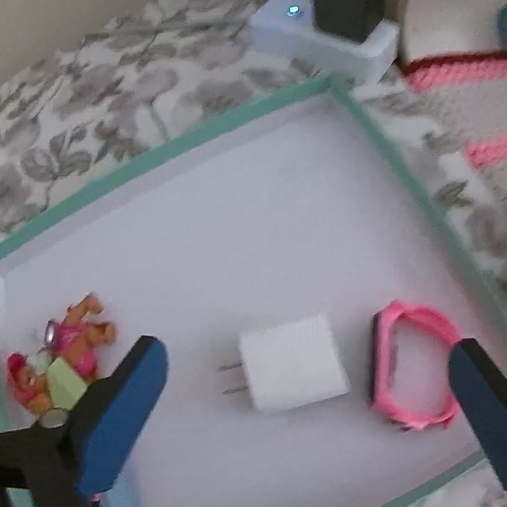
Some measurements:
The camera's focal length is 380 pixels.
After a top-bottom mirror of this image, would the part of the teal-rimmed white tray at (150, 156) sit in the right or left half?

left

If the teal-rimmed white tray at (150, 156) were pushed a little toward the right edge of the frame, would it get farther from the centre?

no

